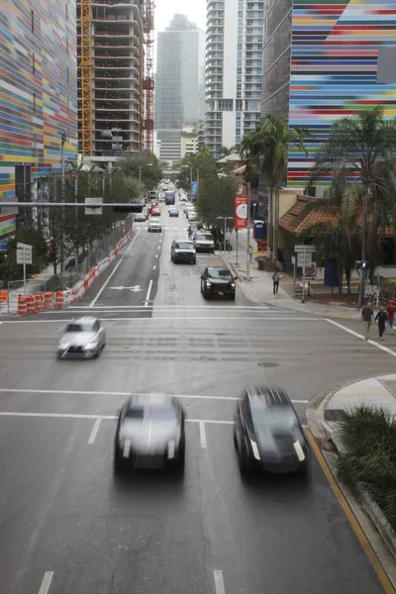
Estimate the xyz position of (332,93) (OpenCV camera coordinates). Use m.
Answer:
(12.29, -18.63, 64.88)

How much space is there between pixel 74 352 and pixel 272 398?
12809 millimetres

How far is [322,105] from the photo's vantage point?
64.9 meters

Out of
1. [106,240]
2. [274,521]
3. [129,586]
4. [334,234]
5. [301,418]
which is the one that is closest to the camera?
[129,586]

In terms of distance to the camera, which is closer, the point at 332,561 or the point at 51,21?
the point at 332,561

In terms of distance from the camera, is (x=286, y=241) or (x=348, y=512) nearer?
(x=348, y=512)

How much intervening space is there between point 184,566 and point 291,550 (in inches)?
75.2

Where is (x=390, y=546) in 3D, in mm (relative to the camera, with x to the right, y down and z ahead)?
(3279, 4257, 12062)

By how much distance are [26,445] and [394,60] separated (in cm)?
1214

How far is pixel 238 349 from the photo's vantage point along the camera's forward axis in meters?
29.4

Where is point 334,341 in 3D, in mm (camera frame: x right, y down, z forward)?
(6123, 1981, 31859)

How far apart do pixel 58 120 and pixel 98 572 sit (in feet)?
244

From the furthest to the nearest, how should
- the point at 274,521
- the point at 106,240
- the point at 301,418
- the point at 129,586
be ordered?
the point at 106,240 → the point at 301,418 → the point at 274,521 → the point at 129,586

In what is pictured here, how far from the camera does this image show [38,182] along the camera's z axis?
64.3 meters

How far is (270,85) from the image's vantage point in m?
78.1

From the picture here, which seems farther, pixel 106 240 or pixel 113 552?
pixel 106 240

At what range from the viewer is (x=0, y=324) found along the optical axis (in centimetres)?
3584

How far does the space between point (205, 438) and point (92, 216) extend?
36.8 metres

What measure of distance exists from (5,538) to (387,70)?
10.9m

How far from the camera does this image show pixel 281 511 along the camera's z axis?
1364cm

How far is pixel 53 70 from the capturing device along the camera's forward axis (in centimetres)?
7606

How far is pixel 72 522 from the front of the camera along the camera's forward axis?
1305 centimetres

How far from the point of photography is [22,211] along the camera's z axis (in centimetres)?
6047
